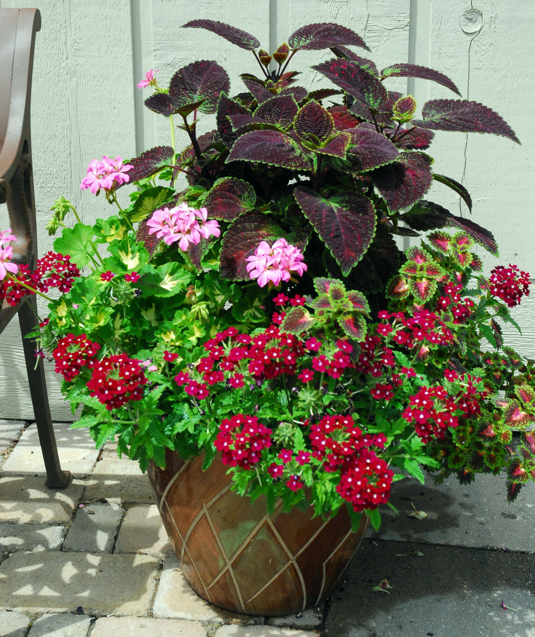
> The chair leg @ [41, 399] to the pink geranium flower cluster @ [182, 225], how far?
Roughly 2.1 ft
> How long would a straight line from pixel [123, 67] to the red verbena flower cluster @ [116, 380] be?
Roughly 3.2 ft
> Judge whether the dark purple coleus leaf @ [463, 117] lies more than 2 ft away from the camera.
Yep
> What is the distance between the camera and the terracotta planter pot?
Roughly 5.0 ft
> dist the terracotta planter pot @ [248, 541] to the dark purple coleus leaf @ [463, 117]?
Roughly 2.5 ft
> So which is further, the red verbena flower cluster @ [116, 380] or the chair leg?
The chair leg
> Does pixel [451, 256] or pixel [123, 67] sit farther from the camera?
Pixel [123, 67]
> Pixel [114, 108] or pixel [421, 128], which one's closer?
Pixel [421, 128]
